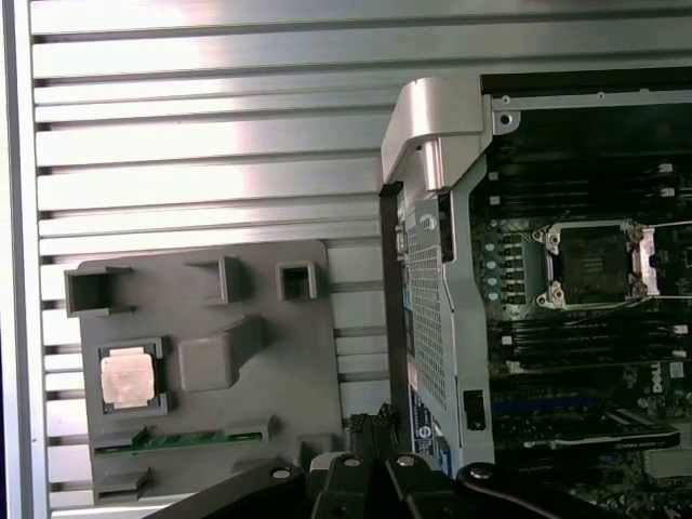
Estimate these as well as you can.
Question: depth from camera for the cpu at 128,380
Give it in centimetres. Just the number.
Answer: 35.3

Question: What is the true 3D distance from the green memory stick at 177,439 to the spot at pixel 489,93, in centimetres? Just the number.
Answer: 34.7

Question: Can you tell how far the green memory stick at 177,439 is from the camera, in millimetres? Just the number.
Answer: 358

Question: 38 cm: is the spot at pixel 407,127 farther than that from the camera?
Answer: no

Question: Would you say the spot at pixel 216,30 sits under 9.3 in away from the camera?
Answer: no

